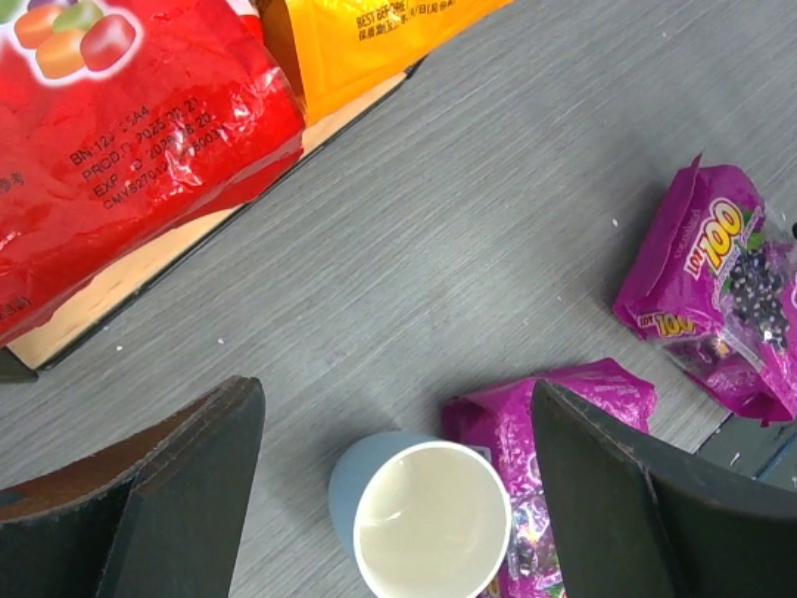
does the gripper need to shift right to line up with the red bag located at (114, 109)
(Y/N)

N

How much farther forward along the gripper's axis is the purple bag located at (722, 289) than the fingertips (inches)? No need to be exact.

~8in

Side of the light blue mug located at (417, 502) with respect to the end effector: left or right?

Right

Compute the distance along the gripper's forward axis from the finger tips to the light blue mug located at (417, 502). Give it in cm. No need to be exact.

~6cm

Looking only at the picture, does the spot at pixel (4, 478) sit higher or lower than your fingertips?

Lower

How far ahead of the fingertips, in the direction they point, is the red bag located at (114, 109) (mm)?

~39mm

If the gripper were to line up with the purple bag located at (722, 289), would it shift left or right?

Right

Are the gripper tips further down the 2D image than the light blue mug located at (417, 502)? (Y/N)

N

